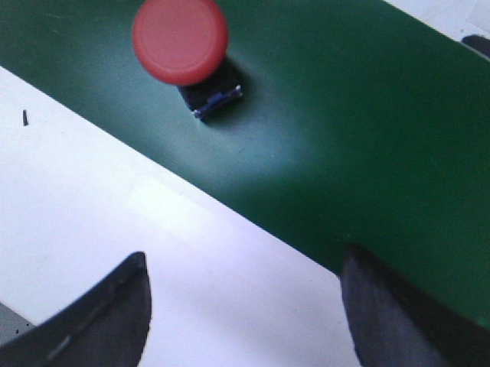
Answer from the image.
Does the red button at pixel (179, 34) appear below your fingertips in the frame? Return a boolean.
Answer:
False.
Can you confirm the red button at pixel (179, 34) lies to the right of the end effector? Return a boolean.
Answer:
False
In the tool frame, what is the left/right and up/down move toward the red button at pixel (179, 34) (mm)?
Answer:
24 mm left; 70 mm up.
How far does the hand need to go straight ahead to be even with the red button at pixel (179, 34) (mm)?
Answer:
Around 32 mm.
